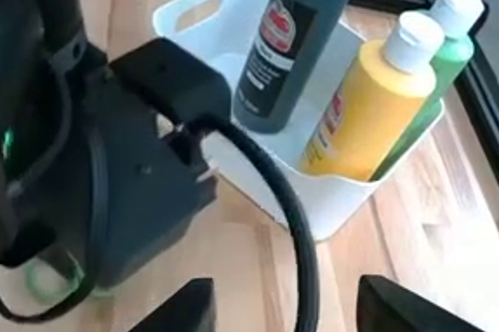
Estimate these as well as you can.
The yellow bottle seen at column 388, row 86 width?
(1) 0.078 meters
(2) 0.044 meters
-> 2
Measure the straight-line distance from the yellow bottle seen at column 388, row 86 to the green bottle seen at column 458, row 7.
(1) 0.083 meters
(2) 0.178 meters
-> 1
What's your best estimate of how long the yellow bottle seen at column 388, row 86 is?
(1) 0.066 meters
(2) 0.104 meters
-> 2
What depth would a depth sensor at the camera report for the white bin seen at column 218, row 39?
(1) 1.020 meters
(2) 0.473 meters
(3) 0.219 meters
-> 2
